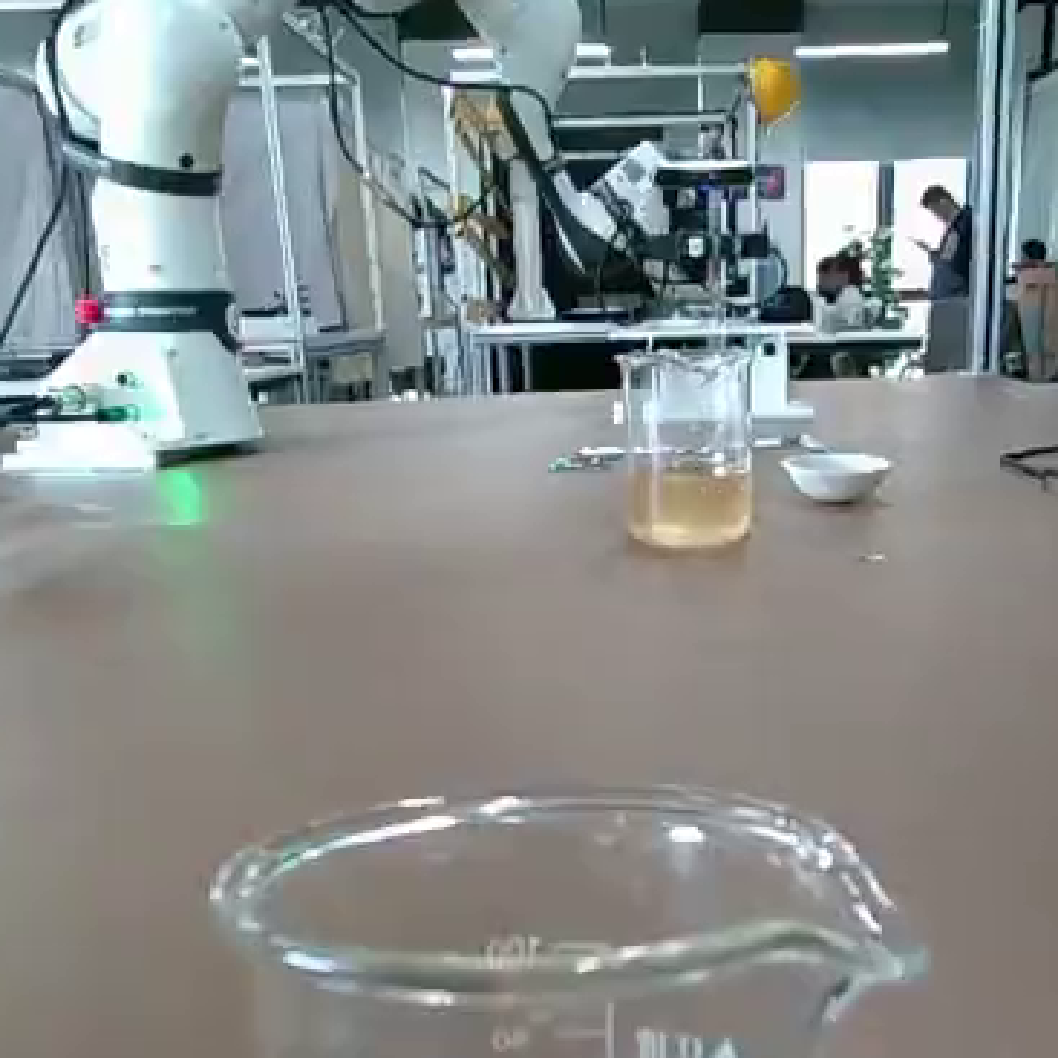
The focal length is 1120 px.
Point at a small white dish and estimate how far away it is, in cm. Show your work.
Position in the image: (834, 479)
Endpoints: (791, 478), (883, 478)
Size in pixels = 883 - 791 = 92 px
Actual size ≈ 5.7 cm
Distance from the camera = focal length · actual size / size in pixels = 1120 · 5.7 / 92 = 69.4 cm
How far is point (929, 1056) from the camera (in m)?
0.196
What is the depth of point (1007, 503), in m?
0.705
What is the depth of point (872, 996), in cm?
21.4
